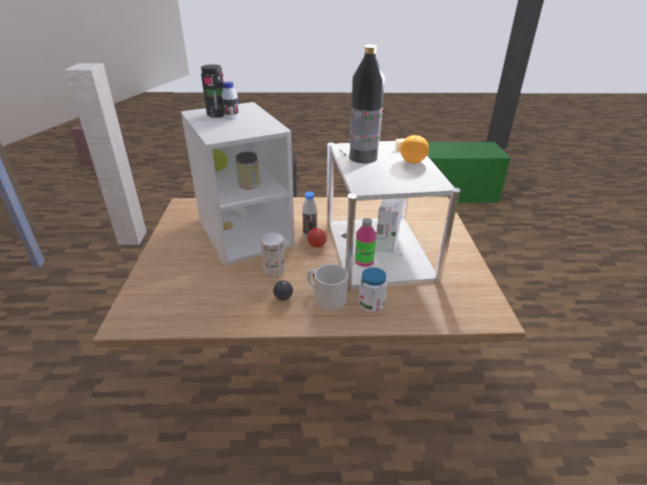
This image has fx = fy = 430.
1. The jar at (372,289) to the bottle at (366,108), how far?
A) 0.98 meters B) 1.94 meters C) 0.49 meters
C) 0.49 meters
2. Tell me the distance from the camera to the spot at pixel (84,442).
A) 0.19 meters B) 1.54 meters C) 0.76 meters D) 0.38 meters
B) 1.54 meters
3. farther from camera: the spot at pixel (373,223) or the bottle at (366,108)?
A) the spot at pixel (373,223) B) the bottle at (366,108)
A) the spot at pixel (373,223)
4. Which is the closer of the two, the spot at pixel (615,422) or the jar at (372,289)?
A) the spot at pixel (615,422) B) the jar at (372,289)
B) the jar at (372,289)
5. Which is closer to the camera if you compare the spot at pixel (354,182) and the spot at pixel (312,241)?
A) the spot at pixel (354,182) B) the spot at pixel (312,241)
A) the spot at pixel (354,182)
6. In three-dimensional space, how far apart are the spot at pixel (312,241) and the spot at pixel (373,223)?
A) 0.15 meters B) 0.08 meters C) 0.26 meters
C) 0.26 meters
